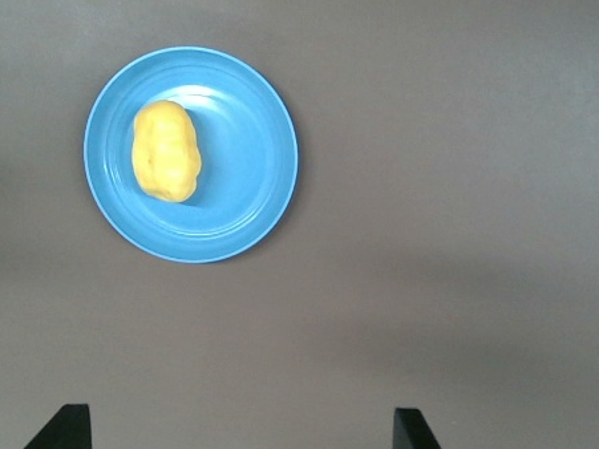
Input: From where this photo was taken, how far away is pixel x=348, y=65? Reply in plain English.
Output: From the viewpoint of this photo, pixel x=348, y=65 is 479 mm away.
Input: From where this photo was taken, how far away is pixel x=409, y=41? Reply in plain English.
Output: From the viewpoint of this photo, pixel x=409, y=41 is 476 mm away.
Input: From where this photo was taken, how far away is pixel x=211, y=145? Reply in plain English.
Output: From the viewpoint of this photo, pixel x=211, y=145 is 486 mm away.
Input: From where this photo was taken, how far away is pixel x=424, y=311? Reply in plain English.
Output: From the viewpoint of this photo, pixel x=424, y=311 is 525 mm away.
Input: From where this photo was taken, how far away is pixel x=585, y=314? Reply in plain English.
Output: From the viewpoint of this photo, pixel x=585, y=314 is 527 mm away.
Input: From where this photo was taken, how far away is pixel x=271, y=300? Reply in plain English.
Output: From the viewpoint of this photo, pixel x=271, y=300 is 523 mm away.
